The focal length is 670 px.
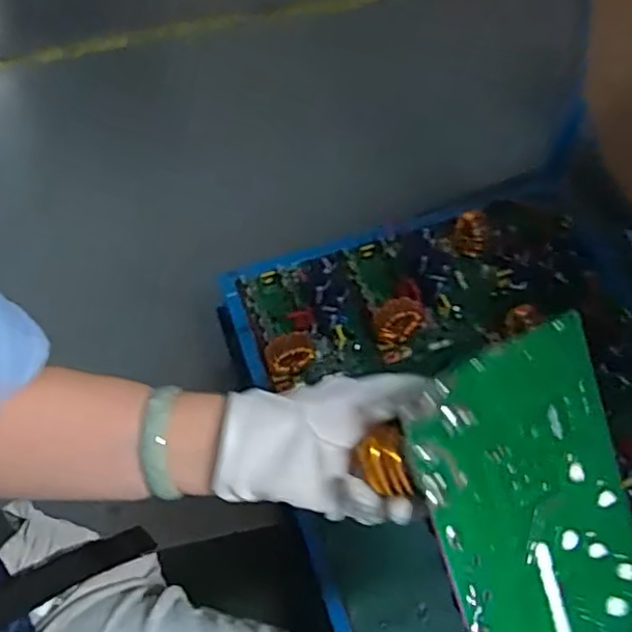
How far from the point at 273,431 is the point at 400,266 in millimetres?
658

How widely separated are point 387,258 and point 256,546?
0.495 metres

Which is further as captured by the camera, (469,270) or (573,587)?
(469,270)

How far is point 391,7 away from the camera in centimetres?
171.3

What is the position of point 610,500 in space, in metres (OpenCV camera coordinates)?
(0.171, 0.109, 0.395)

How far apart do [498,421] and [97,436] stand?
0.746 ft

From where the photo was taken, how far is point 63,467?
381mm

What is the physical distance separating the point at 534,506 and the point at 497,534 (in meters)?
0.030

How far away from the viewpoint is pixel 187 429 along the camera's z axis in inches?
15.59

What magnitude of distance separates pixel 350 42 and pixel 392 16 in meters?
0.141

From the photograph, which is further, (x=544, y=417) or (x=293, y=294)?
(x=293, y=294)

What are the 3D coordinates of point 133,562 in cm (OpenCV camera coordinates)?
(-14.0, 18.9, 48.5)

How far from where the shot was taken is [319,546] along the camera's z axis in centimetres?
80.4

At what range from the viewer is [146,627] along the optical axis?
388 mm

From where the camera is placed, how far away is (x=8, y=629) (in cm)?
37.1

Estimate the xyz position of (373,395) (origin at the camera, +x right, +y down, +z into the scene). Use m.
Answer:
(0.031, 0.045, 0.372)

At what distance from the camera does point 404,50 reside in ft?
5.564

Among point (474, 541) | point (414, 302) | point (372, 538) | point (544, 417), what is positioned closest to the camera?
point (474, 541)

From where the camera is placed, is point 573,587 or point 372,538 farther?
point 372,538

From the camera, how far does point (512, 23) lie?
165.8cm

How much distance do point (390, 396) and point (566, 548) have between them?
13.3cm

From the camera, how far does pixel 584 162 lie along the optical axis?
3.677ft

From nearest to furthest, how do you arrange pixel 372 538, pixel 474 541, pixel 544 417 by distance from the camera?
pixel 474 541 < pixel 544 417 < pixel 372 538
